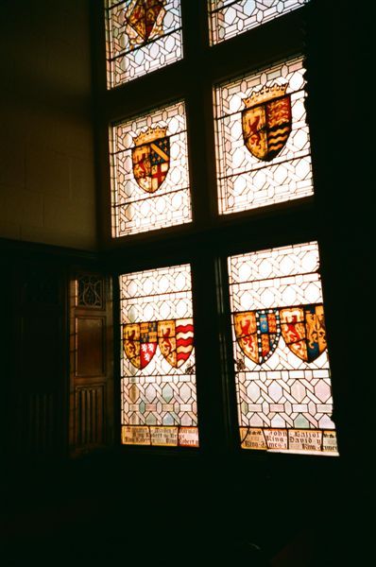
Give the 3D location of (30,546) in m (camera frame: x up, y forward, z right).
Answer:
(-1.86, 3.24, -1.11)

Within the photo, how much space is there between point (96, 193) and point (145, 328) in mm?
1721

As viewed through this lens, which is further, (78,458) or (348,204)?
(78,458)

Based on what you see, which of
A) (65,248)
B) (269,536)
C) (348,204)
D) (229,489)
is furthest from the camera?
(65,248)

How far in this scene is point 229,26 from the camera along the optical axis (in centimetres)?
471

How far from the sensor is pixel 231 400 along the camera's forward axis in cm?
421

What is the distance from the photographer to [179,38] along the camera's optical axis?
5.04 metres

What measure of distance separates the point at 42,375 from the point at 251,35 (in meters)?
3.85

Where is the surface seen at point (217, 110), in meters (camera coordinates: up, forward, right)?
(1.78, 4.70, 0.31)

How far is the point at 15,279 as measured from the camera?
4.39m

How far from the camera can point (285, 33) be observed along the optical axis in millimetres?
4203

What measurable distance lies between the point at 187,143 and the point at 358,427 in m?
4.43

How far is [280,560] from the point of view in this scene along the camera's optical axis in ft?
6.67

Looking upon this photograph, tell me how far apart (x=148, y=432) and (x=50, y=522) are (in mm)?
1287

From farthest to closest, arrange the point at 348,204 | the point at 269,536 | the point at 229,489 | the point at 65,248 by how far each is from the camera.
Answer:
the point at 65,248 → the point at 229,489 → the point at 269,536 → the point at 348,204

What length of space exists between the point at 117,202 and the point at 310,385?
2.96 meters

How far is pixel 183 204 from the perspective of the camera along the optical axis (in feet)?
15.8

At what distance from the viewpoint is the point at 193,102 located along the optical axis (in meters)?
4.75

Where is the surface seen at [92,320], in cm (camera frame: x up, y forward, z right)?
(-40, 486, -102)

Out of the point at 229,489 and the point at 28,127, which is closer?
the point at 229,489

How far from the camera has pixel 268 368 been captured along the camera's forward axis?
404 cm

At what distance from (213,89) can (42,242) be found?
2341 millimetres
